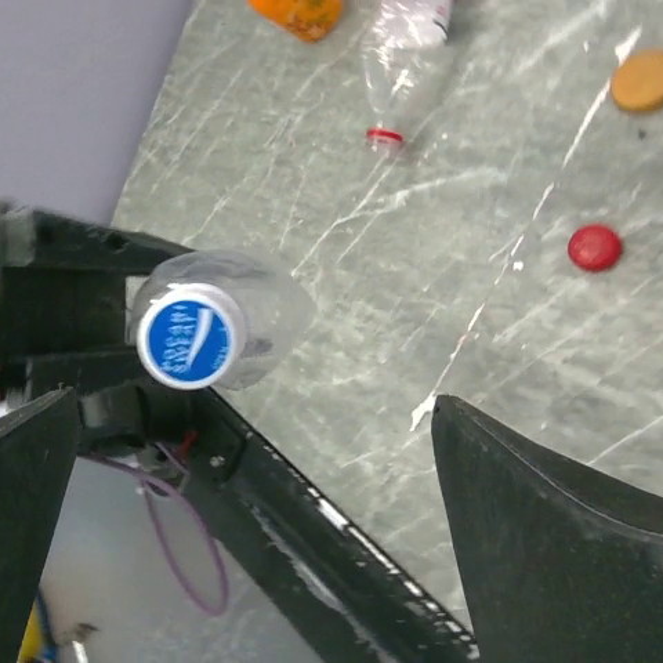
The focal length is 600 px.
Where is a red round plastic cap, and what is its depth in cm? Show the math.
Position in the image: (596, 245)
Edge pixels: (595, 225), (595, 271)
Size in pixels = 271 − 225 = 46 px
Physical size ≈ 3.1 cm
Distance = focal length × physical size ÷ size in pixels = 600 × 3.1 ÷ 46 = 40.4 cm
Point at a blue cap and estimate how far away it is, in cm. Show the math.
Position in the image: (189, 339)
Edge pixels: (157, 380), (223, 293)
Size in pixels = √((223 − 157)² + (380 − 293)²) = 109 px
Physical size ≈ 3.2 cm
Distance = focal length × physical size ÷ size in pixels = 600 × 3.2 ÷ 109 = 17.6 cm
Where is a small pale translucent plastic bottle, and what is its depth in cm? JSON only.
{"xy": [223, 307], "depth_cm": 17.7}
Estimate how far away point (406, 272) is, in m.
0.507
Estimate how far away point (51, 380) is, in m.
0.229
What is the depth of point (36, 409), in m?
0.126
